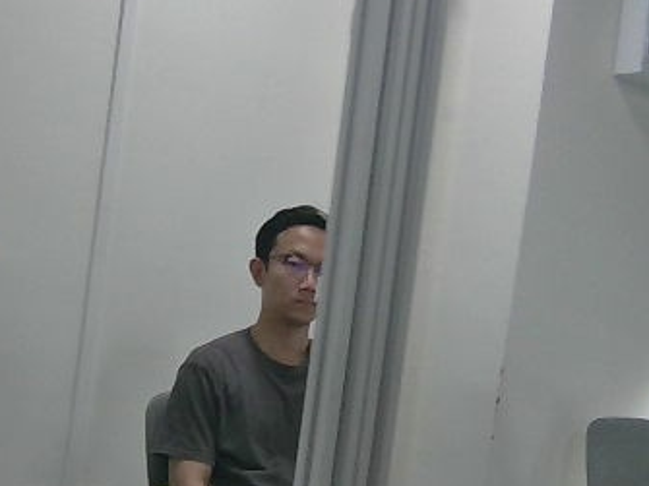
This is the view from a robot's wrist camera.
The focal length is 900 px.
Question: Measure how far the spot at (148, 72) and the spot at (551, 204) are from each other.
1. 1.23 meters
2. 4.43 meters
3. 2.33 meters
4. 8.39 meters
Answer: 1

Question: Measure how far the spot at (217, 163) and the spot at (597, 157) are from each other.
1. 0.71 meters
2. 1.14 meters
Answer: 2

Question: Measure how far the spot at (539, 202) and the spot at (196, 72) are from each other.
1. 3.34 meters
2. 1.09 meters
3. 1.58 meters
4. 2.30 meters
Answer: 2

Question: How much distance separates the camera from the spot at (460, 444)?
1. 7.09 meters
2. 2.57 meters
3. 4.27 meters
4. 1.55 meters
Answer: 2

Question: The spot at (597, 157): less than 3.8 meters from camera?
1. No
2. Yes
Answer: 2

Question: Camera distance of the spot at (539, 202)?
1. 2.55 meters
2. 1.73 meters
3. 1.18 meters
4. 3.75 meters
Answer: 1

